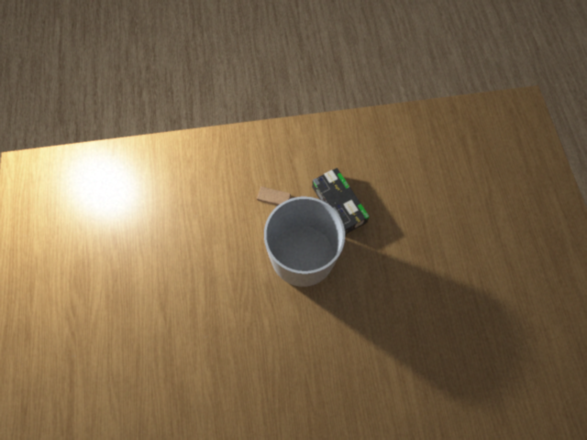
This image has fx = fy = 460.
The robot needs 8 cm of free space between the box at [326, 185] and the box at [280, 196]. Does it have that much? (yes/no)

No

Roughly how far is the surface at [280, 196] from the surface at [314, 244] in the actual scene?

10 cm

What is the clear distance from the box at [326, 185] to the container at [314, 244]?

2 cm

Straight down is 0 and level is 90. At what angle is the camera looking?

20°

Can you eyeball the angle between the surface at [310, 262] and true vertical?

90°

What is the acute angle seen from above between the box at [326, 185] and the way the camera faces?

30°

